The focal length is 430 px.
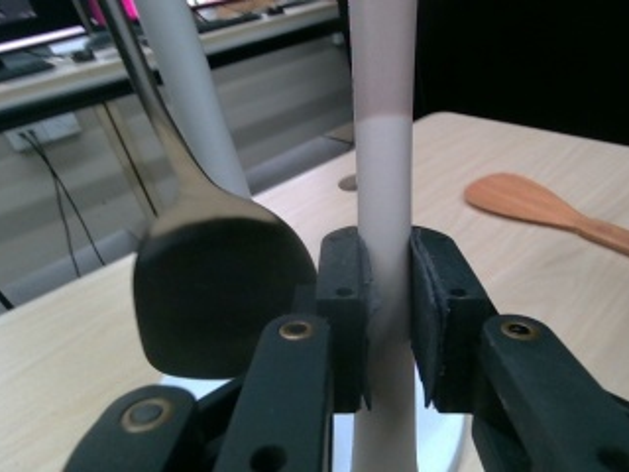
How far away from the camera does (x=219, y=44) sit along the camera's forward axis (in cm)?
138.9

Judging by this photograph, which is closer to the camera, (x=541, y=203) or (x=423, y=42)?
(x=541, y=203)

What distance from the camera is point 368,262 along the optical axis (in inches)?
3.96

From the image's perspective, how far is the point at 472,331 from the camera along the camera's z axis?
0.075m

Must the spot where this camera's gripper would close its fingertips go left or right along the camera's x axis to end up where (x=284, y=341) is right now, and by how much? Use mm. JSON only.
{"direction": "left", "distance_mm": 23}

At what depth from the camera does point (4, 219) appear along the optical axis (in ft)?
3.997

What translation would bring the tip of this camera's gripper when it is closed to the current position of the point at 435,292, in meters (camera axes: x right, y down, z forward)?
(0.005, 0.003, -0.032)

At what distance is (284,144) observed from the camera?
174.7cm

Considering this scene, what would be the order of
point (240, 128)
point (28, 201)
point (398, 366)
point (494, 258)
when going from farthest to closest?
point (240, 128) → point (28, 201) → point (494, 258) → point (398, 366)

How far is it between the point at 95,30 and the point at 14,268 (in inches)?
32.03

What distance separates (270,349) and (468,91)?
5.049ft

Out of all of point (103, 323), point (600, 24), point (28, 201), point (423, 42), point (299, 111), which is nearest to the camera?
point (103, 323)

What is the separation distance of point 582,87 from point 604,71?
0.067m

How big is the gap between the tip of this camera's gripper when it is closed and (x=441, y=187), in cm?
40.0

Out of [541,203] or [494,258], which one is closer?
[494,258]

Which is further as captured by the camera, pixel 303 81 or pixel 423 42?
pixel 303 81

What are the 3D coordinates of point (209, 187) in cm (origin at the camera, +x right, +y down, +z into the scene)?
(-3.8, -1.8, 15.8)

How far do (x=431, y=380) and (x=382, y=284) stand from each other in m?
0.028

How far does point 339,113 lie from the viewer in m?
1.881

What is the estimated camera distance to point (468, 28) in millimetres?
1317

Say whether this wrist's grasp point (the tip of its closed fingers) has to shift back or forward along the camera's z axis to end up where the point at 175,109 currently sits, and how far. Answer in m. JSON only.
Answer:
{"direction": "forward", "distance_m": 0.061}

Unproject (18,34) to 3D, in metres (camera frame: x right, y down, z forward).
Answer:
(-0.903, -0.618, 1.366)

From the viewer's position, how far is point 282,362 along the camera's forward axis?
6.4 centimetres

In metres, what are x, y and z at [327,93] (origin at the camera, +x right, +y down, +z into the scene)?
(0.057, -0.605, 1.811)

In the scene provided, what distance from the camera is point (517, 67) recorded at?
1.245 metres

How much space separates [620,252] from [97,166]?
1.363 meters
